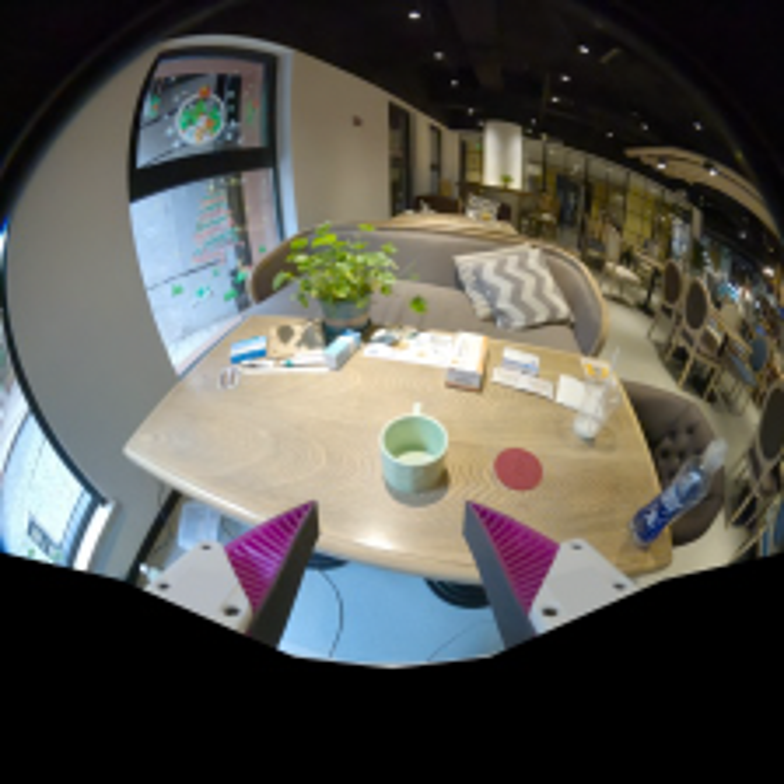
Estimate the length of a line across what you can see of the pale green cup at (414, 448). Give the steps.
Real size ≈ 13.0 cm
Endpoints: (414, 407), (414, 491)
Apparent size = 491 − 407 = 84 px
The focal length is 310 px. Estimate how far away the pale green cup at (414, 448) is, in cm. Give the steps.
Depth = focal length × real size / apparent size = 310 × 13.0 / 84 = 48.0 cm
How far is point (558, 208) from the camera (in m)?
4.582
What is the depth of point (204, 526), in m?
0.958
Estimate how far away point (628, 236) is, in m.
4.102
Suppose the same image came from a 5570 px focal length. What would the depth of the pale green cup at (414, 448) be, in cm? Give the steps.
Depth = focal length × real size / apparent size = 5570 × 13.0 / 84 = 862.0 cm
